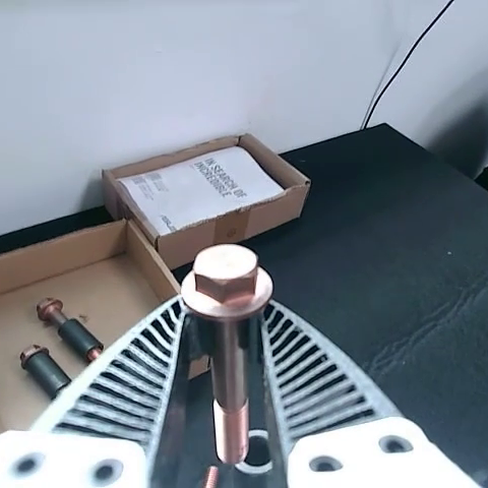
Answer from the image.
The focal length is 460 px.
Q: Is the width of the bolt @ (225, 268) under 4 cm?
[a] No
[b] Yes
A: b
Q: The bolt @ (225, 268) is fixed. To meet it, should the cardboard box @ (236, 226) go farther from the camera or closer to the camera? Select one of those two.
[a] closer
[b] farther
A: a
